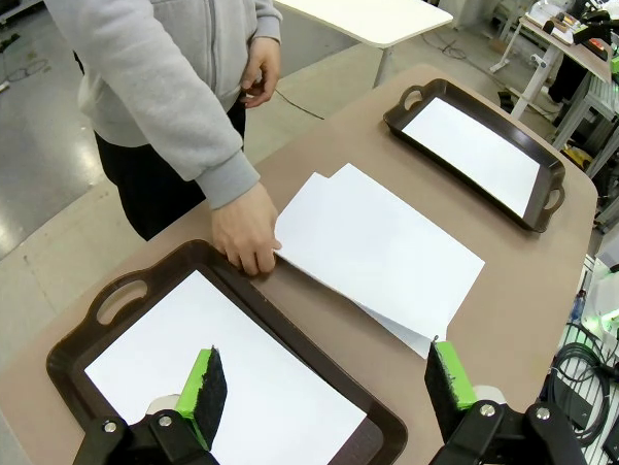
<question>Okay, the point at (461, 22) versus the point at (420, 73): which one's closer to the camera? Format: JSON</question>
<answer>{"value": "point at (420, 73)"}</answer>
<question>How far back from the lens is the point at (324, 42), in mm? Format: JSON</question>
<answer>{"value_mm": 2498}</answer>
<question>Please give distance of the point at (420, 73) from the point at (176, 409). Answer in mm. Format: JSON</question>
<answer>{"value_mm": 978}</answer>
<question>Less than 69 millimeters from the camera: is that where the point at (176, 409) is? Format: JSON</question>
<answer>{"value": false}</answer>
<question>What depth would a depth sensor at the camera report for the point at (521, 212), in mm? Format: JSON</question>
<answer>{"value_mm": 651}</answer>
<question>How far off is the point at (387, 430) from whoever took this picture, in mm? Format: JSON</question>
<answer>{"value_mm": 403}</answer>
